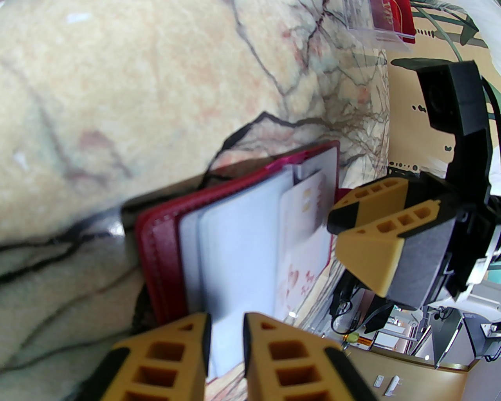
Operator: The red cover at x=157, y=235, relative to the gripper: left side or right side?
Options: left | right
Robot: left
Operator: Quick one: in the hand's frame, is the red cover at x=157, y=235 up or down from the tool line, and how far?
Options: up by 41 millimeters | down by 41 millimeters
Robot: up by 41 millimeters
